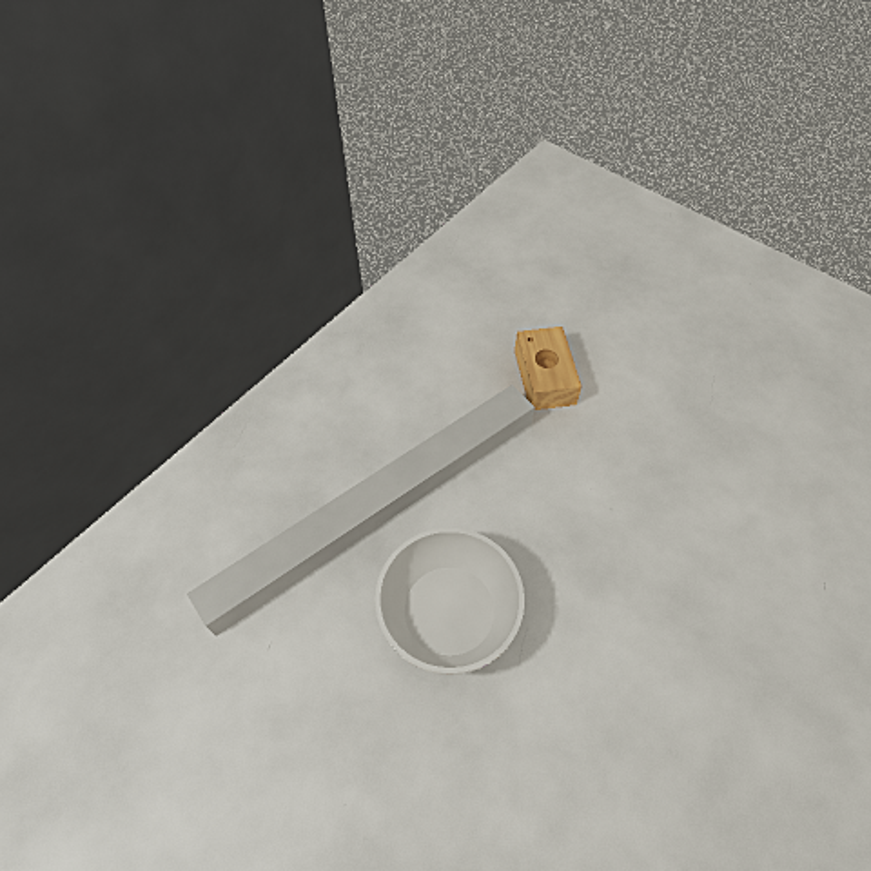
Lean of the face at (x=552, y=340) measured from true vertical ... 89 degrees
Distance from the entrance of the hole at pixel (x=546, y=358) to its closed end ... 14 mm
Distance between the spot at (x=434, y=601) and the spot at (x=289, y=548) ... 104 mm
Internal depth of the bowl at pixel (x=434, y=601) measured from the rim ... 28 mm
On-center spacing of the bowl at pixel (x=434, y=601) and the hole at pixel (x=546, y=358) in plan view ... 212 mm
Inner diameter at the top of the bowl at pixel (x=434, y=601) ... 88 mm
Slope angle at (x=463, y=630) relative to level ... 0 degrees
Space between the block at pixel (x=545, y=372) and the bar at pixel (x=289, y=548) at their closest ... 7 mm
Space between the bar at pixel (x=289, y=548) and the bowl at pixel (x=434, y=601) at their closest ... 35 mm
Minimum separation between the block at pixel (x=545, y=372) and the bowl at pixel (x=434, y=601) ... 130 mm
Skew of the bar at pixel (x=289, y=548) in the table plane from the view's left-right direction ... 37 degrees
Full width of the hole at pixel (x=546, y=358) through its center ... 19 mm
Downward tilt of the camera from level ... 58 degrees
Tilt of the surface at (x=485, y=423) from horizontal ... 1 degree
